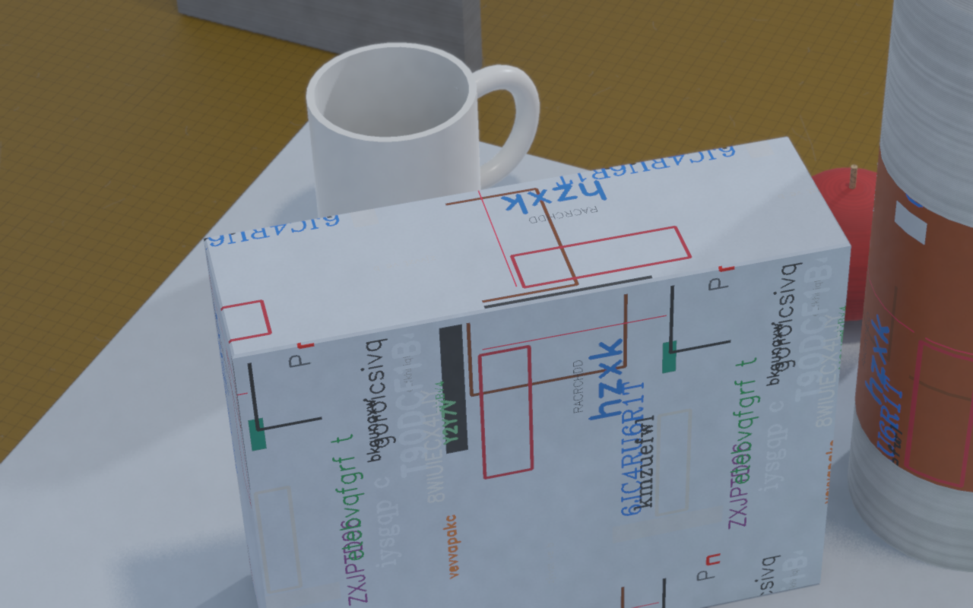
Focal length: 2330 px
Tell me which of the mug @ (403, 107) and the point at (941, 586) sits nearer to the lens.
(A) the point at (941, 586) (B) the mug @ (403, 107)
Answer:
(A)
In this picture, how far from the camera is the point at (452, 587)?
(A) 51.8 cm (B) 78.8 cm
Answer:
(B)
In this picture, how far from the camera is the box @ (540, 390)?
(A) 33.7 cm (B) 74.0 cm (C) 50.0 cm
Answer:
(B)
the depth at the point at (730, 261)?
(A) 131.6 cm (B) 72.7 cm
Answer:
(B)
If I'm looking through this camera, how far away is the point at (702, 454)?
(A) 77.6 cm (B) 35.9 cm (C) 168.0 cm
Answer:
(A)
How far is the box @ (540, 390) away from the mug @ (403, 107)?
(A) 45.9 cm (B) 26.3 cm (C) 139.3 cm (D) 80.0 cm
Answer:
(B)
